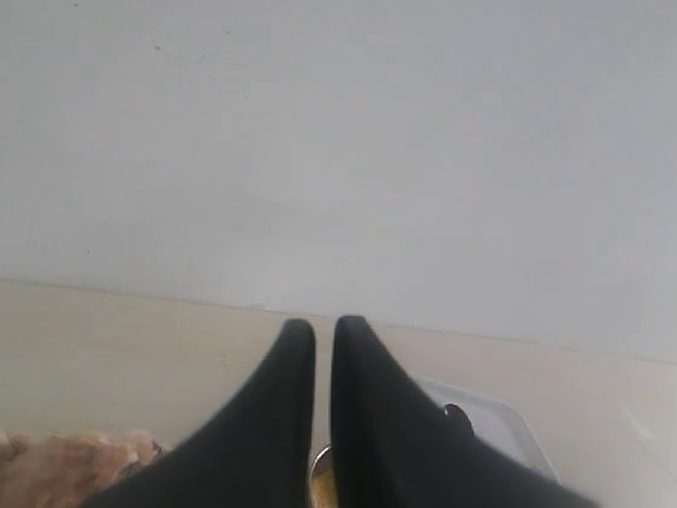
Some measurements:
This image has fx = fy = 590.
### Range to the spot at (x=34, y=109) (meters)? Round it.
about 0.54 m

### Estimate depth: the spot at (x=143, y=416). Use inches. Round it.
about 22 in

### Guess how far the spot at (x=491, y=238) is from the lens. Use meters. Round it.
about 0.87 m

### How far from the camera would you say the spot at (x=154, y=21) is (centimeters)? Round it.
about 53 cm

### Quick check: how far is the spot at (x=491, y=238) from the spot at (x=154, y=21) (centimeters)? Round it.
about 55 cm

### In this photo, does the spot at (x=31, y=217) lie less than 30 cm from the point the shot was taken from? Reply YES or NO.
NO

